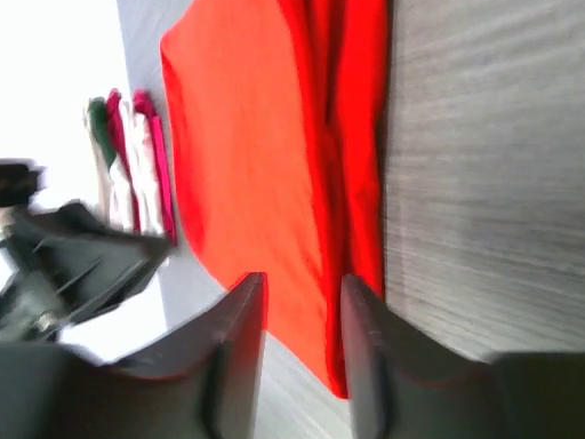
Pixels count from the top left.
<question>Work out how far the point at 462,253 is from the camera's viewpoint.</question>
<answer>0.147 metres</answer>
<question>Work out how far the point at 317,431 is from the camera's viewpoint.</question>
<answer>0.282 metres</answer>
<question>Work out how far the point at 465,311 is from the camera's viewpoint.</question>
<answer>0.149 metres</answer>
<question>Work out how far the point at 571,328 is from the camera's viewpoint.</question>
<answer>0.115 metres</answer>
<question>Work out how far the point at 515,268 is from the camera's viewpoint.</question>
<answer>0.129 metres</answer>
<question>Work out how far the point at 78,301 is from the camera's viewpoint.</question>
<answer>0.349 metres</answer>
